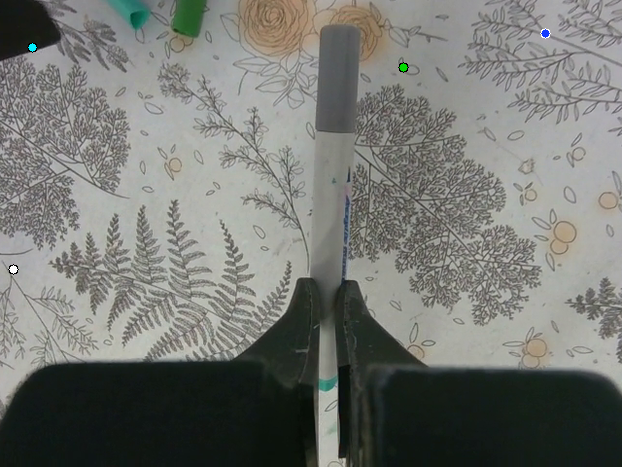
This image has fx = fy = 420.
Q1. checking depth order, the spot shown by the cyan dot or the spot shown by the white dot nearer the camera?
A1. The spot shown by the cyan dot.

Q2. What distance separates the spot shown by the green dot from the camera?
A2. 8.0 inches.

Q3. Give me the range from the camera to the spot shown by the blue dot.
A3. 7.4 inches.

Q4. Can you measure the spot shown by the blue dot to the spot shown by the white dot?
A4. 12.5 inches.

